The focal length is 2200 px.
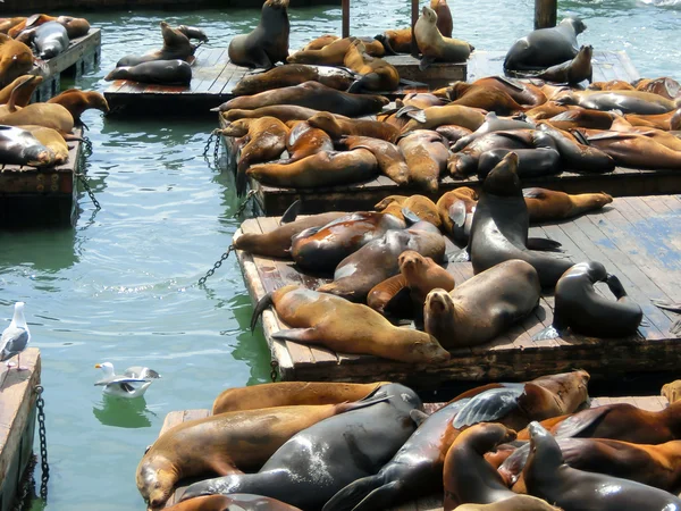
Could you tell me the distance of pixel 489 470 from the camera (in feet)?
22.8

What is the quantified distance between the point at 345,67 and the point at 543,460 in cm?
1643

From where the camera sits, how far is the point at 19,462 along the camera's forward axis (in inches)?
372

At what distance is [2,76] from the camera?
22125mm

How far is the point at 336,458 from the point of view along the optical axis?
7680mm

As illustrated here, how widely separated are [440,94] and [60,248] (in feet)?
15.7

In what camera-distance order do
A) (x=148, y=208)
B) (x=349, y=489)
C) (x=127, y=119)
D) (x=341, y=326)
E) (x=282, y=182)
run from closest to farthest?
(x=349, y=489)
(x=341, y=326)
(x=282, y=182)
(x=148, y=208)
(x=127, y=119)

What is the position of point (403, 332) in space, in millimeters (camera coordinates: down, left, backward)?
(345, -284, -9914)

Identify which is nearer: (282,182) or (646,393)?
(646,393)

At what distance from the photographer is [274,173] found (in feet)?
49.0

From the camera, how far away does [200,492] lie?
7457 mm

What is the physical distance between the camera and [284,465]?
7582 mm

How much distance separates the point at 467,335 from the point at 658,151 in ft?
19.9

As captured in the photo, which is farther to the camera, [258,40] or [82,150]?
[258,40]

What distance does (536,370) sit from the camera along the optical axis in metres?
10.2

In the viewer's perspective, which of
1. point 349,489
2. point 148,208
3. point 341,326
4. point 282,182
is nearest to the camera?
point 349,489

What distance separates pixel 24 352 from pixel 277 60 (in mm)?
14353

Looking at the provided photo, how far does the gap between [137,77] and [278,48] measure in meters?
1.56

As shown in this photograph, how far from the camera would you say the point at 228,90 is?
2275 centimetres

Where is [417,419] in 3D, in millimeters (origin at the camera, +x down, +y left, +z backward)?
(612, -286, -8211)

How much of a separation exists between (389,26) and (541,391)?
30050mm

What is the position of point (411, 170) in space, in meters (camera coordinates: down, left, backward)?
(-0.58, -0.48, -15.05)

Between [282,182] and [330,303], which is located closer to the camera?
[330,303]
